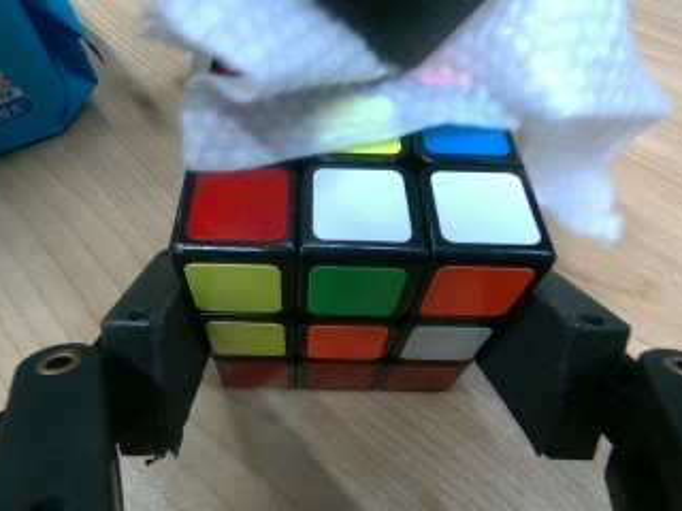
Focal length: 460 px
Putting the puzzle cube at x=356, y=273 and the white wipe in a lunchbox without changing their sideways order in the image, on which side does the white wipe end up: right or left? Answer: right
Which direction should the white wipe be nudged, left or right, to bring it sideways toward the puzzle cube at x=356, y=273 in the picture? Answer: left
